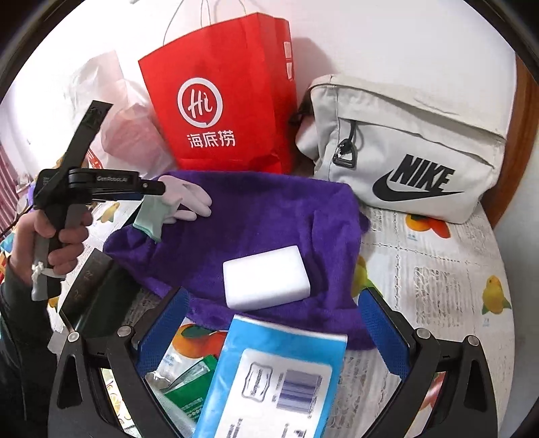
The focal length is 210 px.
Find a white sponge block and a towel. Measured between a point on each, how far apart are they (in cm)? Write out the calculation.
White sponge block: pixel (266, 281), depth ≈ 18.9 cm
Towel: pixel (276, 216), depth ≈ 29.0 cm
Difference in the image plane ≈ 6.8 cm
Depth difference = 29.0 - 18.9 = 10.1 cm
Total distance = √(difference in the image plane² + depth difference²) = √(6.8² + 10.1²) = 12.2 cm
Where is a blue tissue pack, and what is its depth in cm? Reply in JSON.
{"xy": [270, 381], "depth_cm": 11.2}
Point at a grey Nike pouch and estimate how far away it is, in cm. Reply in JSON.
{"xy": [404, 152], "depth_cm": 20.8}
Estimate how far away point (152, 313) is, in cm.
7.6
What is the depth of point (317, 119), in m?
0.252
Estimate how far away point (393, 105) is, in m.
0.192
